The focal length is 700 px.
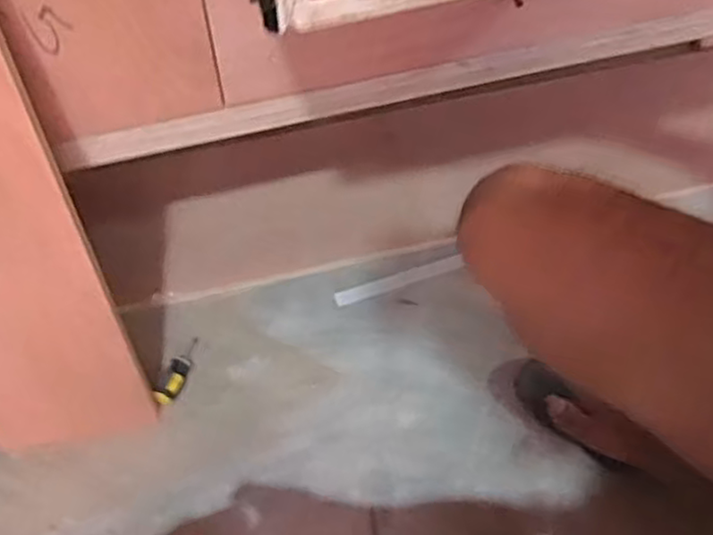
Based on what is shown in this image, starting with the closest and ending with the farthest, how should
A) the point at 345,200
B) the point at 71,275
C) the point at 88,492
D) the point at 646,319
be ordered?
the point at 646,319 < the point at 71,275 < the point at 88,492 < the point at 345,200

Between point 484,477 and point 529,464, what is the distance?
52mm

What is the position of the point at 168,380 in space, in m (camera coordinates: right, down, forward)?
(-0.240, 0.144, 0.865)

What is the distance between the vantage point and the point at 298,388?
0.889m

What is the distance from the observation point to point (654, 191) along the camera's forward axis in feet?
3.541

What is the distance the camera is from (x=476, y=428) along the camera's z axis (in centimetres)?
85.4

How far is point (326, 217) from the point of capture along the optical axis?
1.000 m

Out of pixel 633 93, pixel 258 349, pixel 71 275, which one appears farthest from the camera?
pixel 633 93

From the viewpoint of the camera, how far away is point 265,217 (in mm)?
999

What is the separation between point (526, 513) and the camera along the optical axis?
79.3cm

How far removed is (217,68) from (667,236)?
0.413 m

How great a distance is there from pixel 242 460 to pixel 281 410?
0.080 meters

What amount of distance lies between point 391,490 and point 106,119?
51.3 centimetres

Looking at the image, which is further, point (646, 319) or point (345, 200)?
point (345, 200)

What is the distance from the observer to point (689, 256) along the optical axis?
46.6 cm

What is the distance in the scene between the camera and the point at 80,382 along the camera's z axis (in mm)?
785

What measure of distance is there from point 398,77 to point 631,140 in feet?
1.764

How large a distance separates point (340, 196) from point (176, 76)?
1.317ft

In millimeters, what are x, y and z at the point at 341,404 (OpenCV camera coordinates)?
(-22, 171, 877)

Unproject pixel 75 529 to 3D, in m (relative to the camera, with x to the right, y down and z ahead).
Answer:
(-0.326, 0.304, 0.781)

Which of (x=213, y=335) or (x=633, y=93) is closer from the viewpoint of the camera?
(x=213, y=335)

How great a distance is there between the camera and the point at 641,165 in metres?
1.086

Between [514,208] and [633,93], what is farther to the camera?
[633,93]
